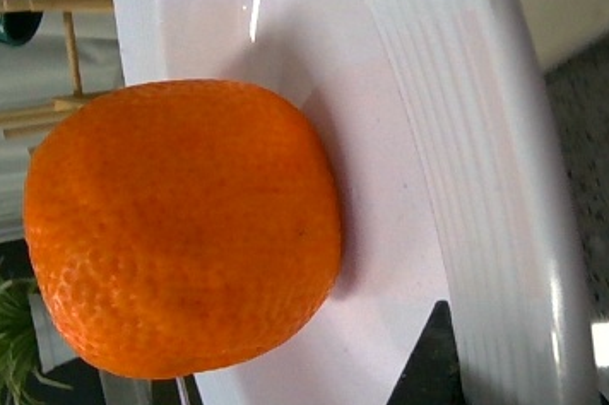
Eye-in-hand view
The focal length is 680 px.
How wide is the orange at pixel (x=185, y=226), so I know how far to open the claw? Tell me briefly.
Around 6.5 centimetres, I'd say.
